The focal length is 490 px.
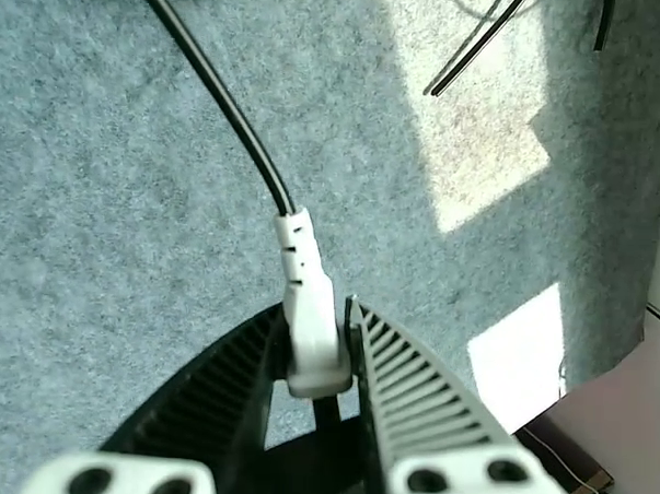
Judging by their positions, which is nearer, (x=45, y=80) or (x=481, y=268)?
(x=45, y=80)

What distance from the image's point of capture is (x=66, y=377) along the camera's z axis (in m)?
0.264

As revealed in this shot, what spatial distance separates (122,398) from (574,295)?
481 millimetres

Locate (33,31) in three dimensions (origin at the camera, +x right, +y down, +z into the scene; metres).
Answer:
(-0.112, -0.082, 0.186)

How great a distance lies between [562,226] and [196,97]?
0.378 m

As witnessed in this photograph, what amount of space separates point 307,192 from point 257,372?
0.659 ft

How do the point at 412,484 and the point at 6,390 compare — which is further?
the point at 6,390

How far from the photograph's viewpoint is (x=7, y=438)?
0.860ft

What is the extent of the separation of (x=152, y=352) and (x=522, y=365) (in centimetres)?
44.7

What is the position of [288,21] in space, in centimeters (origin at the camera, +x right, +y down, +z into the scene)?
(-2.0, -10.9, 23.9)

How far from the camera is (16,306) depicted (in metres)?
0.232

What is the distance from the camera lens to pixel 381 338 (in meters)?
0.112

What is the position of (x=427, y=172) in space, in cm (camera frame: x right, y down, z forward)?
(6.8, -5.2, 34.6)

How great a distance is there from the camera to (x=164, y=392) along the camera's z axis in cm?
9.2

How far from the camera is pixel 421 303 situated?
41.6 centimetres

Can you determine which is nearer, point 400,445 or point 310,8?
point 400,445

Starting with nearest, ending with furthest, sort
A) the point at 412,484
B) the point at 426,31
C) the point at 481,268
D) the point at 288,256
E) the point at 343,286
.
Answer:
the point at 412,484
the point at 288,256
the point at 426,31
the point at 343,286
the point at 481,268

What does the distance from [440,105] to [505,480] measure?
28.2 cm

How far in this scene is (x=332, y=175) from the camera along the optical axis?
11.80 inches

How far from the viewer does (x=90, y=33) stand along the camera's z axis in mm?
197

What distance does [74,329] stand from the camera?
254mm

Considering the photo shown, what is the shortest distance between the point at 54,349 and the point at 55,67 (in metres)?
0.140

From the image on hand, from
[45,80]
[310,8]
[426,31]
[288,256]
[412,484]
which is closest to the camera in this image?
[412,484]
